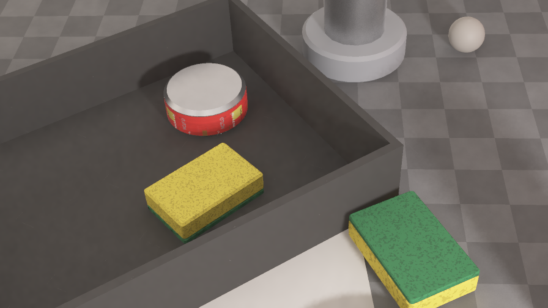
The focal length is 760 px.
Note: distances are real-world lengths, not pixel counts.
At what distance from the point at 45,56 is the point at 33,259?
1.019ft

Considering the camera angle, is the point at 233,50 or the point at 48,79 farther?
the point at 233,50

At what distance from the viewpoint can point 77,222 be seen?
0.695 meters

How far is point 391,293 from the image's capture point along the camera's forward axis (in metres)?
0.620

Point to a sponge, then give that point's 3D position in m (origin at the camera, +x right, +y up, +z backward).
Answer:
(204,192), at (-0.062, -0.034, -0.680)

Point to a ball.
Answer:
(466, 34)

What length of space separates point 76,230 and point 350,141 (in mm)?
266

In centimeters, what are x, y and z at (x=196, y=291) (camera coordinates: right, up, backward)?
(-6.2, -11.0, -60.8)

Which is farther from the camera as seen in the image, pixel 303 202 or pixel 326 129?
pixel 326 129

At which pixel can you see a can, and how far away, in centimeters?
[205, 99], 76.0 centimeters

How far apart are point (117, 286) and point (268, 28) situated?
13.35 inches

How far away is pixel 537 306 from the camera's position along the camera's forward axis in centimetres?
61.2

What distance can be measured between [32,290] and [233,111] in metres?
0.257

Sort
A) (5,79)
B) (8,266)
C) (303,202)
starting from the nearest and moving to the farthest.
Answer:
1. (303,202)
2. (8,266)
3. (5,79)

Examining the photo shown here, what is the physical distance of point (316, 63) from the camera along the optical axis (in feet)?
2.727

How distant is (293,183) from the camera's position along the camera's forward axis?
0.719 meters

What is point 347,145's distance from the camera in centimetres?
72.1

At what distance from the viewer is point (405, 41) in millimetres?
833

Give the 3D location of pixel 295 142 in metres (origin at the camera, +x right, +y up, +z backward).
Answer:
(0.022, 0.012, -0.760)

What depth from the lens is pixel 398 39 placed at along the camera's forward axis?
824mm
